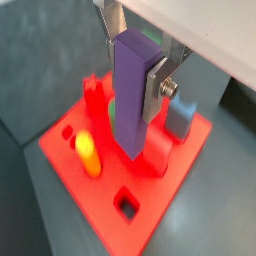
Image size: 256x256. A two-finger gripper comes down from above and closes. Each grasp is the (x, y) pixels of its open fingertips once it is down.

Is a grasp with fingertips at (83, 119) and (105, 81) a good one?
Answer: Yes

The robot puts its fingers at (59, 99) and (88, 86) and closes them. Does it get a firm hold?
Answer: No

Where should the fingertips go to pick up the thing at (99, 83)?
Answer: [[80, 103], [109, 92]]

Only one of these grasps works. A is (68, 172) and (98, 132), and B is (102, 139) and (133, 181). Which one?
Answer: A

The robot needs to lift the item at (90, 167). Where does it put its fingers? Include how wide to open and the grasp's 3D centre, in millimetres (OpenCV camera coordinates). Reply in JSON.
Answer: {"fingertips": [[77, 170], [100, 145]], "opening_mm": 47, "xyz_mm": [-56, 34, 250]}

